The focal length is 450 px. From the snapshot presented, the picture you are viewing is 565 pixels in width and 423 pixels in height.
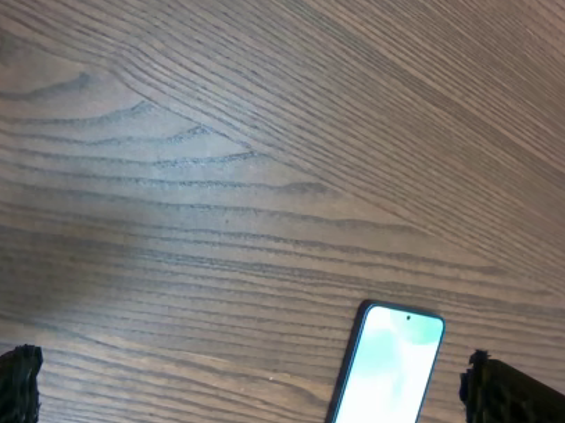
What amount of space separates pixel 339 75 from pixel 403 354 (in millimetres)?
192

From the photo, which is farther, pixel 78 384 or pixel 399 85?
pixel 399 85

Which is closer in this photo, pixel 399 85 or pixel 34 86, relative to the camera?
pixel 34 86

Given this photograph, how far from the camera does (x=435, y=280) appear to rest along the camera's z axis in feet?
1.097

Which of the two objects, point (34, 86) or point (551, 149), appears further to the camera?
point (551, 149)

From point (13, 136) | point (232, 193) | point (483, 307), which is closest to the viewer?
point (13, 136)

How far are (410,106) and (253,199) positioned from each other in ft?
0.417

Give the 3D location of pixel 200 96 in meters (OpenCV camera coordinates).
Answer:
(-0.044, -0.061, 0.237)

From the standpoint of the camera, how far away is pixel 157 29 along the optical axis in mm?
222

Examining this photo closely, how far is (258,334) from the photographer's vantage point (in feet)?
0.887

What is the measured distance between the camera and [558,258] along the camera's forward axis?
0.402m

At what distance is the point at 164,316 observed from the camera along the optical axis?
0.792 ft

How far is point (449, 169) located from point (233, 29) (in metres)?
0.181

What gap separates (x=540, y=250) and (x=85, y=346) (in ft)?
1.179

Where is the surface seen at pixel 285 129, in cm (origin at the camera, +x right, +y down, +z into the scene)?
(0.1, -4.7, 26.2)

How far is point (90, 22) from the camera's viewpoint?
0.208 meters

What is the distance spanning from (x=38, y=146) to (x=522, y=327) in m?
0.390

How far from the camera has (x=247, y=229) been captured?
0.848ft

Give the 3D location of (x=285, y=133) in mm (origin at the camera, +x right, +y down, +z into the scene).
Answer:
(1, -45, 262)

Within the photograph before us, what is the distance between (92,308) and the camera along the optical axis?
22.3 cm

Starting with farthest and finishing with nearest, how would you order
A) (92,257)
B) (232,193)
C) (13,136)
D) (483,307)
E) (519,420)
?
(483,307), (232,193), (92,257), (13,136), (519,420)

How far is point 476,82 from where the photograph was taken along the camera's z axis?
329mm

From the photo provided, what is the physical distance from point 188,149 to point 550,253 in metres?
0.328
